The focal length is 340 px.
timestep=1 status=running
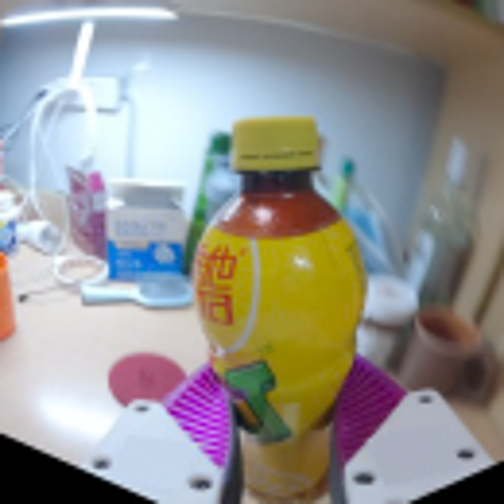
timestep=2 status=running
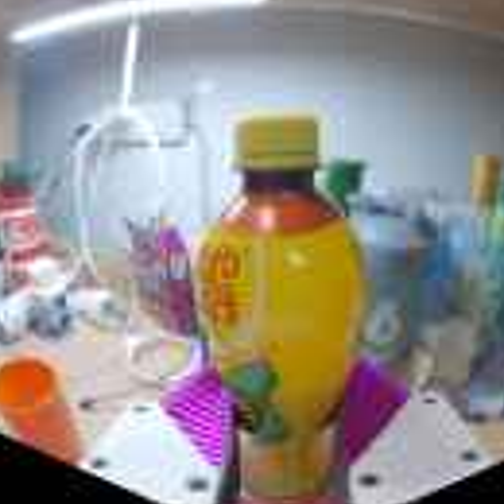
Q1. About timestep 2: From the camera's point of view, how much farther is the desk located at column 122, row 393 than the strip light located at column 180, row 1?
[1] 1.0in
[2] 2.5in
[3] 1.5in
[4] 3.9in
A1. 4

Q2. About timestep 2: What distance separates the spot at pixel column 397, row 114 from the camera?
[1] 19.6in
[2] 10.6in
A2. 1

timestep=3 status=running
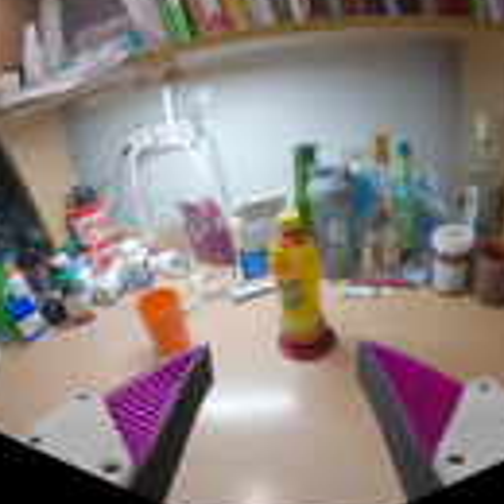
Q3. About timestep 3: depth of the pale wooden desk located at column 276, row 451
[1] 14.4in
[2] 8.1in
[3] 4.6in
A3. 1

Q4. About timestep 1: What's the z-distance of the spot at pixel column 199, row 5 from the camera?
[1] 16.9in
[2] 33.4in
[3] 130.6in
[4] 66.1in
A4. 1

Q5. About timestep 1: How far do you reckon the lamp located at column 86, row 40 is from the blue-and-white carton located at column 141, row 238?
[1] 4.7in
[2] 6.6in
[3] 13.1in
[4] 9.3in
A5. 3

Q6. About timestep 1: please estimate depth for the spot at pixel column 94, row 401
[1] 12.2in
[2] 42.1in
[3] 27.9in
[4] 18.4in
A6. 1

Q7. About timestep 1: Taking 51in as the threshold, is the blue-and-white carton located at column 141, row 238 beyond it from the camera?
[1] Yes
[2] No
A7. 2

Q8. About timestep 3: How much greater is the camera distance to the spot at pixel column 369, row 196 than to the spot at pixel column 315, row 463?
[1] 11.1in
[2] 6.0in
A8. 1

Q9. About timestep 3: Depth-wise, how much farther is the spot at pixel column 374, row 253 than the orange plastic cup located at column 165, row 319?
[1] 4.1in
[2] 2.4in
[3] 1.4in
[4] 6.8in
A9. 1

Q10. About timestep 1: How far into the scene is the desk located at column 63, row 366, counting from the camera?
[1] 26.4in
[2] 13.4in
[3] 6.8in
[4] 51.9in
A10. 2

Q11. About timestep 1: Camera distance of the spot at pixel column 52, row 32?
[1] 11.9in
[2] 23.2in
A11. 2

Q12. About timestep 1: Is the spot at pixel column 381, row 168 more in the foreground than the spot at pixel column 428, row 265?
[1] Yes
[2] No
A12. 2

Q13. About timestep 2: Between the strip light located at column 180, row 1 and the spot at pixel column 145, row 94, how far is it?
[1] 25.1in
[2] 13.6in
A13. 2

